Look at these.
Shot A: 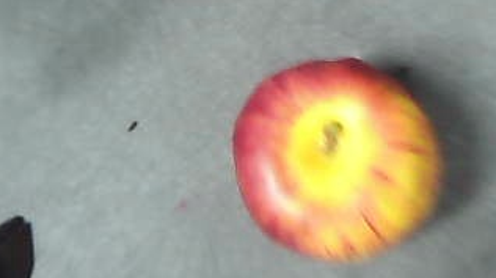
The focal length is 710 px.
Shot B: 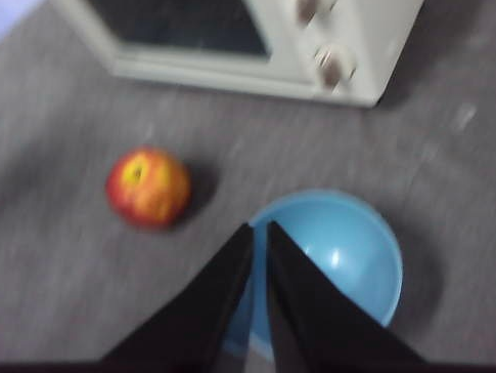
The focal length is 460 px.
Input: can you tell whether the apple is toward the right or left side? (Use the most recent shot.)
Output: left
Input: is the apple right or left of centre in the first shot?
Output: right
